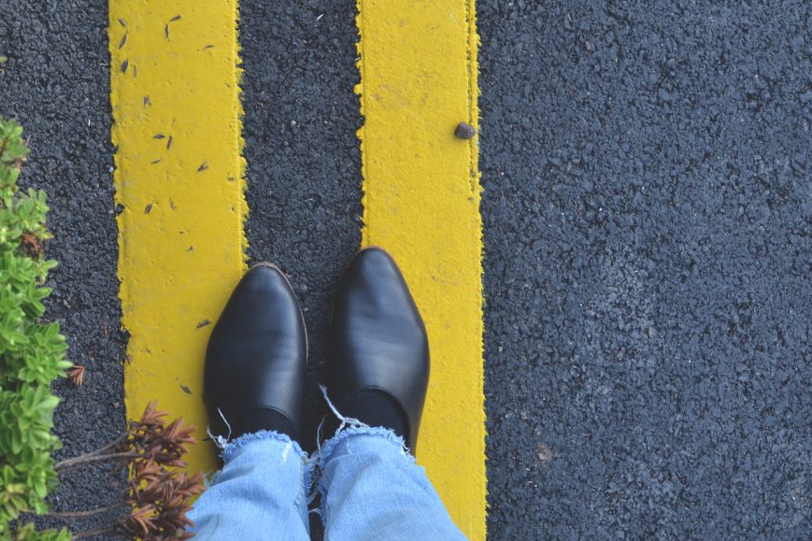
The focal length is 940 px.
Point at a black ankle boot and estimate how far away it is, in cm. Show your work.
Position in the image: (377, 348)
Edges: (366, 249), (410, 451)
Size in pixels = √((410 - 366)² + (451 - 249)²) = 207 px
True size ≈ 18.4 cm
Depth = focal length × true size / size in pixels = 940 × 18.4 / 207 = 83.6 cm
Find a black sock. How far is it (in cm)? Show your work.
Position in the image: (376, 410)
Edges: (346, 399), (406, 422)
Size in pixels = √((406 - 346)² + (422 - 399)²) = 64 px
True size ≈ 5.6 cm
Depth = focal length × true size / size in pixels = 940 × 5.6 / 64 = 82.2 cm
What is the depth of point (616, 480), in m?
0.857
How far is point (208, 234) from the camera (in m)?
0.809
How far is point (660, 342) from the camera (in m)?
0.856
